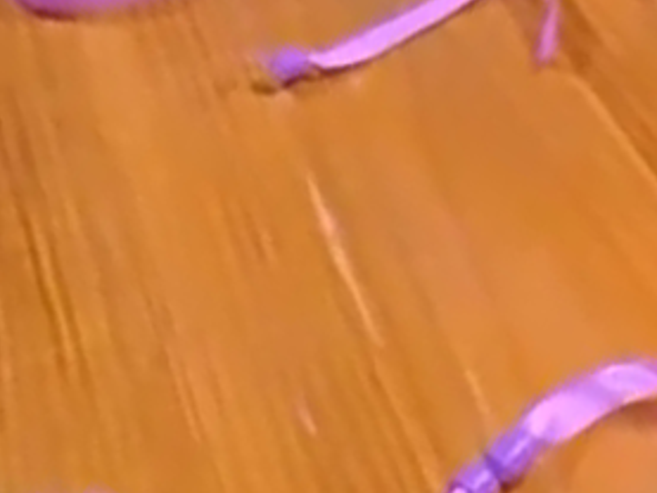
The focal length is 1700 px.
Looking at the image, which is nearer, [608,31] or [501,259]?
[501,259]

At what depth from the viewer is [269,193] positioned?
0.43 meters

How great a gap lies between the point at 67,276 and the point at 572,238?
0.12 metres

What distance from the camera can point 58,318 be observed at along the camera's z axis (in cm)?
39.8

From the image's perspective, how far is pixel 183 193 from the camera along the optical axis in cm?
42.6

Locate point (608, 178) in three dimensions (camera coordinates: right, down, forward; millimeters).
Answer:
(70, -17, 424)

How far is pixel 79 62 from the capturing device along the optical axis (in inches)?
18.87

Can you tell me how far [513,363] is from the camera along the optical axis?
1.216 feet

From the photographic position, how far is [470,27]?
0.48 meters

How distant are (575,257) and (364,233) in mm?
51

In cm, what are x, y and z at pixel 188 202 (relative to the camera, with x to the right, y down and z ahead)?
(-3.5, -1.1, 42.3)

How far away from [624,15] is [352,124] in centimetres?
9.4

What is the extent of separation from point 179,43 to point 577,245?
14.2 centimetres

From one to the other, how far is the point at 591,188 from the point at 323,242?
6.9 cm

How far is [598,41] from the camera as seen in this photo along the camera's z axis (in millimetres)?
472

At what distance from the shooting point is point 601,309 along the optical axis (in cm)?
38.5

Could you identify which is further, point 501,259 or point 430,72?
point 430,72

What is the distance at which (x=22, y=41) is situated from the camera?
489mm

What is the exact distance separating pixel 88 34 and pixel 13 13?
0.03 m

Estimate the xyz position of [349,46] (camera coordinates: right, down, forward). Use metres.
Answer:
(0.006, -0.056, 0.470)
